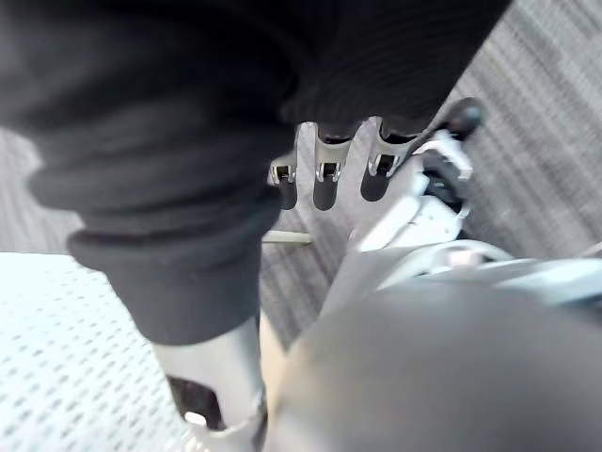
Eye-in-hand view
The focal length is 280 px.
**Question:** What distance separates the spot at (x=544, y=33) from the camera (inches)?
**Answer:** Approximately 17.8 inches.

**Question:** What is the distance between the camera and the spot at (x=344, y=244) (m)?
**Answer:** Approximately 0.592 meters.

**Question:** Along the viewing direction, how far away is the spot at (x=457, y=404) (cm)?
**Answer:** Approximately 9.1 centimeters.

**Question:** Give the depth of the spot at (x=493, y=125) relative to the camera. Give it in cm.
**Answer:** Approximately 49.1 centimeters.

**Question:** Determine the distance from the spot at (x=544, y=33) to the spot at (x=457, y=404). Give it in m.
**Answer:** Approximately 0.639 meters.

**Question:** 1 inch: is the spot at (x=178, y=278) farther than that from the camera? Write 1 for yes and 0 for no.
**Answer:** 1

